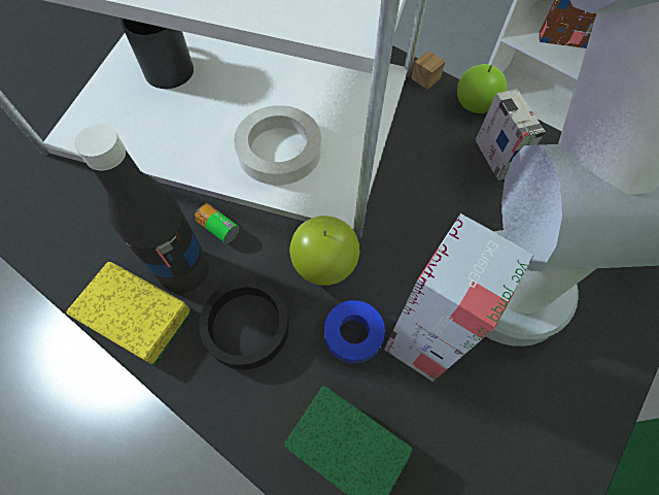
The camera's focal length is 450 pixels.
[request] what's the real distance the box near <457, 297> to the mug near <160, 54>
Reply in plain English.
[reply] The distance from the box near <457, 297> to the mug near <160, 54> is 20.1 inches.
[request] Please tell me the depth of the bottle near <143, 212> as seen from the camera. Reply in plain English.
[reply] The estimated depth of the bottle near <143, 212> from the camera is 15.2 inches.
[request] From the camera's point of view, which is nearer: the box near <457, 297> or the sponge near <348, 447>? Reply in plain English.
[reply] Checking the box near <457, 297> against the sponge near <348, 447>, the one with less depth is the box.
[request] How far are the bottle near <143, 212> and the sponge near <348, 447> from each other? Reply in plain English.
[reply] Between the bottle near <143, 212> and the sponge near <348, 447>, the distance is 10.9 inches.
[request] What distance is the spot at pixel <172, 468> from the camera at? Reply in plain English.
[reply] The spot at pixel <172, 468> appears at a camera distance of 50.1 inches.
[request] For the log: distance between the spot at pixel <522, 210> and the spot at pixel <172, 468>? Reply in plain English.
[reply] Taking depth into account, the spot at pixel <522, 210> and the spot at pixel <172, 468> are 49.8 inches apart.
